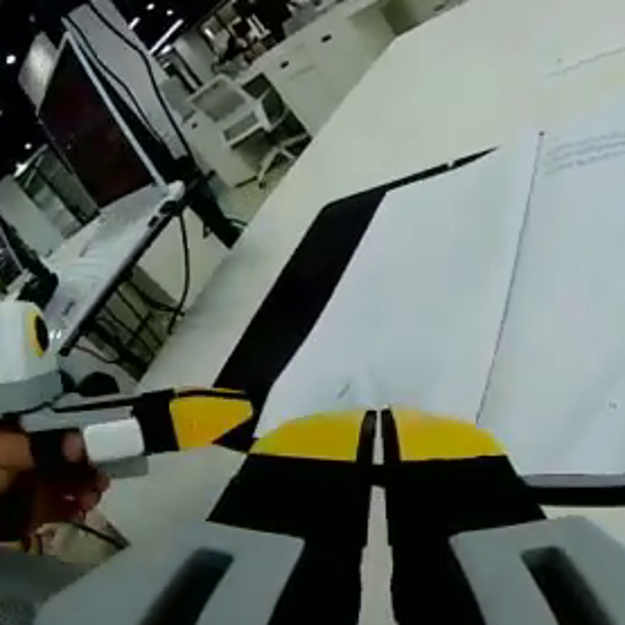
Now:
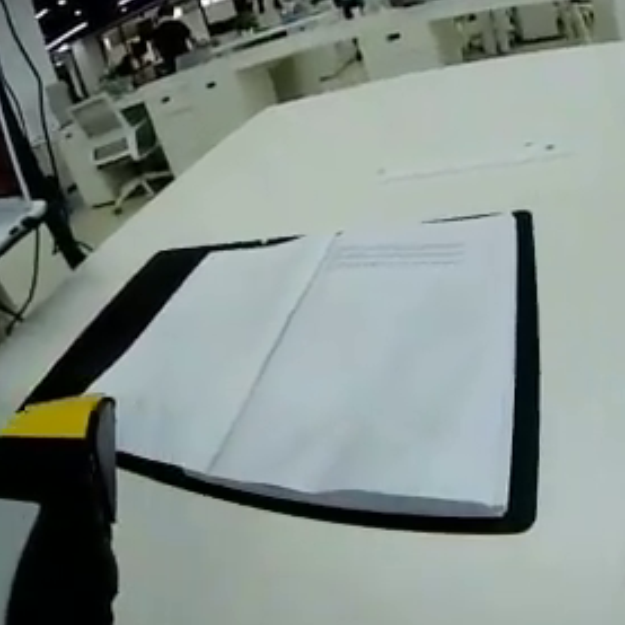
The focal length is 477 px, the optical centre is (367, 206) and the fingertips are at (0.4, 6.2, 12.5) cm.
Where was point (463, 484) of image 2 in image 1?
out of view
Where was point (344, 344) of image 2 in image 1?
[603, 260]
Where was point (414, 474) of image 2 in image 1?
out of view
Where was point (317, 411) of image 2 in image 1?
[595, 358]
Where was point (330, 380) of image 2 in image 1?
[602, 310]
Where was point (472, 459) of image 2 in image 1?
out of view
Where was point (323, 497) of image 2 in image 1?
out of view
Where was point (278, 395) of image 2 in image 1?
[535, 346]
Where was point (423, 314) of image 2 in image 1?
out of view
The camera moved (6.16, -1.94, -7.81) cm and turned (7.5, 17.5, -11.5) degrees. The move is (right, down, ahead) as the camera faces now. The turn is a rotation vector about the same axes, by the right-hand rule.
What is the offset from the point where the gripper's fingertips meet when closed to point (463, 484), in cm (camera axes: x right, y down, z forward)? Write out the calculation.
In image 1: out of view, so can't triangulate
Depth by eye ≈ 21.4 cm
Right of the camera ≈ 5.0 cm
Down from the camera ≈ 14.4 cm
From the fingertips = (right, down, depth) − fingertips = (5.0, 14.4, 21.4) − (0.4, 6.2, 12.5) = (4.6, 8.2, 8.9) cm
If I closed now, would that point be between the fingertips? no
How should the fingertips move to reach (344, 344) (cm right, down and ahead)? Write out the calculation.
In image 1: (603, 260)
Lens distortion: too large to triangulate
Depth by eye ≈ 34.8 cm
Right of the camera ≈ -1.8 cm
Down from the camera ≈ 10.3 cm
From the fingertips = (right, down, depth) − fingertips = (-1.8, 10.3, 34.8) − (0.4, 6.2, 12.5) = (-2.2, 4.1, 22.3) cm
If I closed now, would that point be between the fingertips? no
